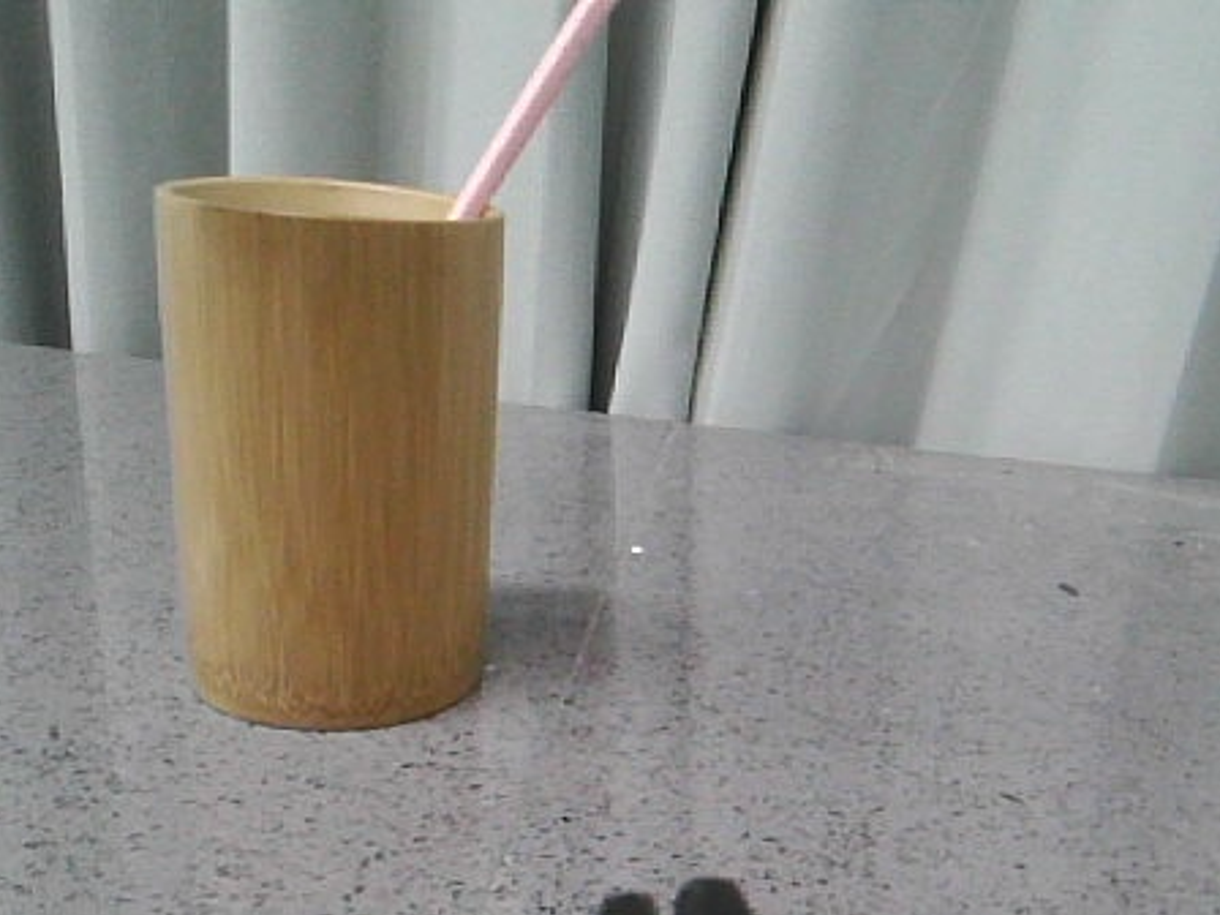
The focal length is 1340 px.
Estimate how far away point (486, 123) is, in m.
0.648
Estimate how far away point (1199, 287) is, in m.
0.632
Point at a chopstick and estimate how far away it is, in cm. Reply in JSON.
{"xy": [532, 104], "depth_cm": 34.3}
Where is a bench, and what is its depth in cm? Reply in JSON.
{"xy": [1112, 821], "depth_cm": 33.8}
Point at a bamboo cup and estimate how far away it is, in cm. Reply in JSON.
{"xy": [336, 450], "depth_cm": 31.3}
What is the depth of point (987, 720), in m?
0.387
